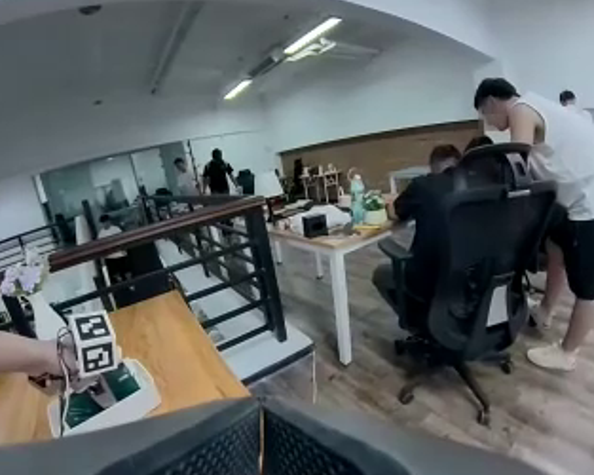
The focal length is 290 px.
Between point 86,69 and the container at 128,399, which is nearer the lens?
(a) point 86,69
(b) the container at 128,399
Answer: b
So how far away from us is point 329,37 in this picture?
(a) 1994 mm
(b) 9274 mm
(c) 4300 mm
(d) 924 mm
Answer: c
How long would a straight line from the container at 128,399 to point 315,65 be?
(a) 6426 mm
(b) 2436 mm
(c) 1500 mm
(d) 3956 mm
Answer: a
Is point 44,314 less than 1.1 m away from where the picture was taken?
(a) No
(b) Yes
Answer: b
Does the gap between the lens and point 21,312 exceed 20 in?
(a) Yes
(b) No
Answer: a
